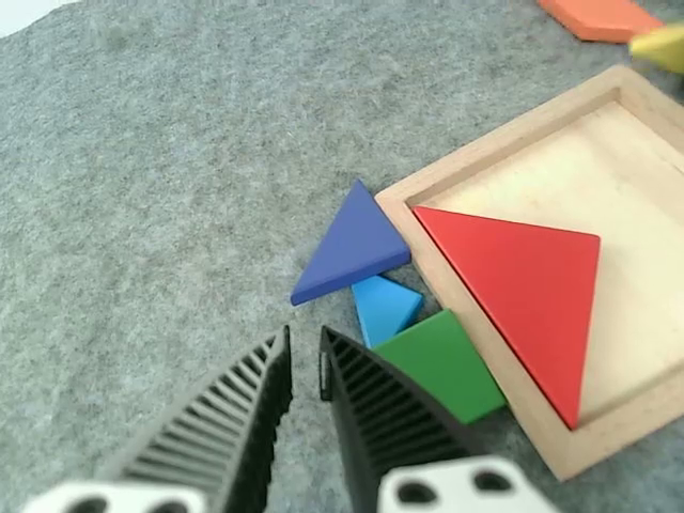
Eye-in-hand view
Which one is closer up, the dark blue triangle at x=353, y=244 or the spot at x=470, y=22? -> the dark blue triangle at x=353, y=244
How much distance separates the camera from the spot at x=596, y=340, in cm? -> 16.3 centimetres
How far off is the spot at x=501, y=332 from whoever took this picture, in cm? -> 16.9 centimetres
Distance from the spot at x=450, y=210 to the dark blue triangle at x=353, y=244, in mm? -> 45 millimetres
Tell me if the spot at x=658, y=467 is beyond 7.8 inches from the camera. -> no
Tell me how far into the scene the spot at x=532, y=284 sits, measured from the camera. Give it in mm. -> 173 millimetres
